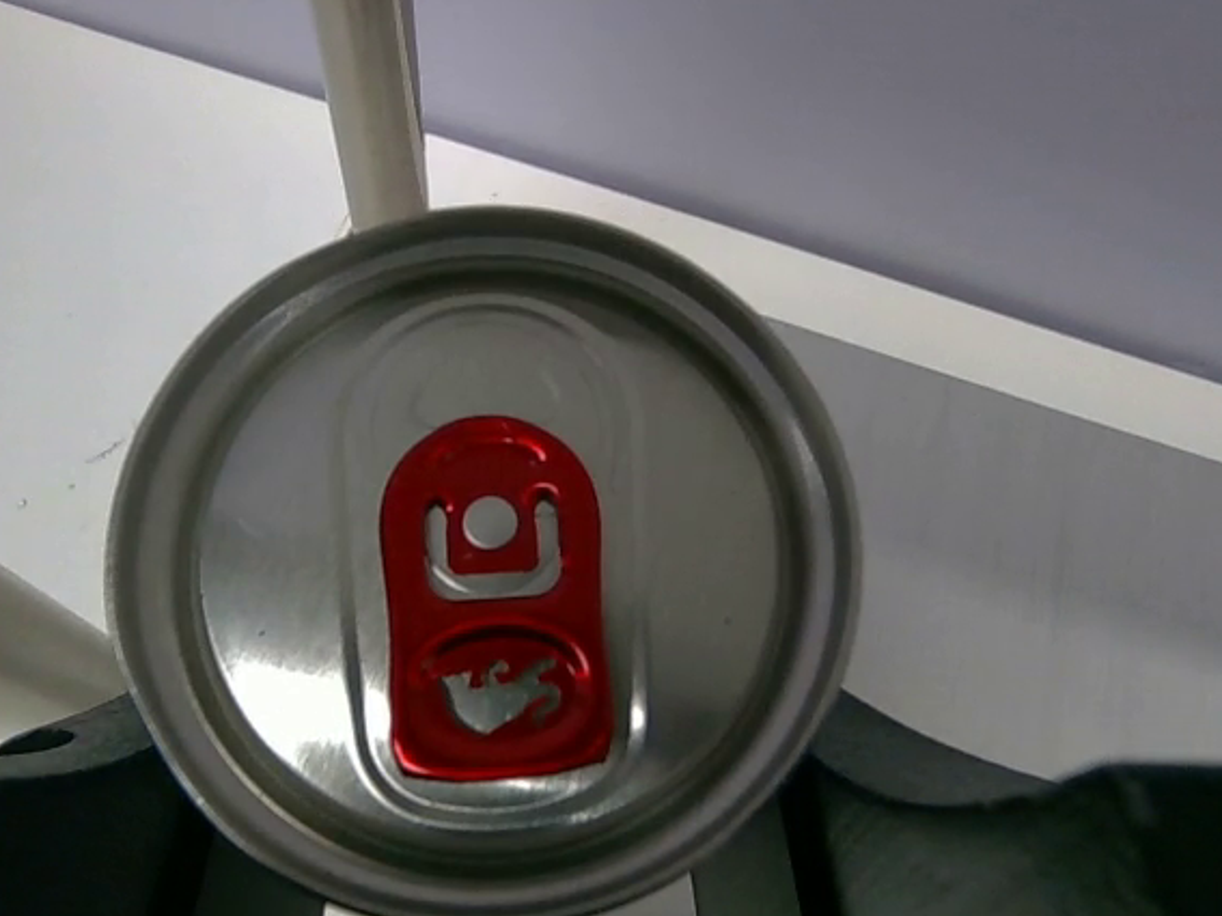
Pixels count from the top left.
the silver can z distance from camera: 73 millimeters
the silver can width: 66 millimeters
